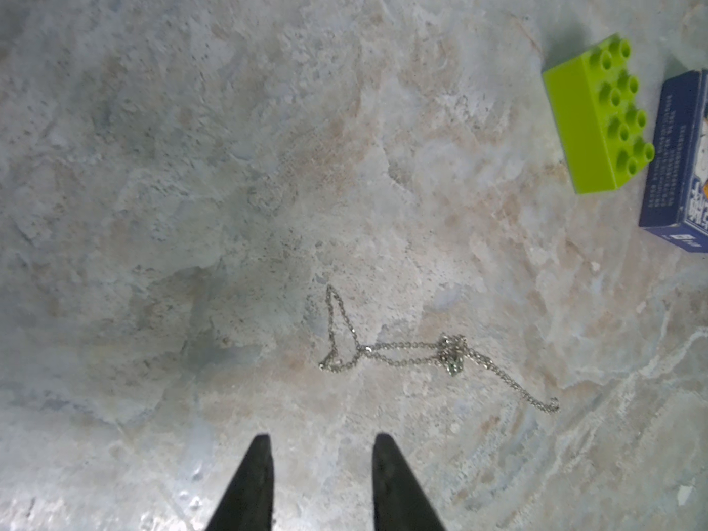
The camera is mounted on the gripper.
[request] If this photo were mirrored horizontally, on which side of the green brick at (594, 117) would the gripper appear, left or right?
[reply] right
[request] If the green brick at (594, 117) were shoved to the left across the picture, would it head toward the middle or the edge?
[reply] the middle
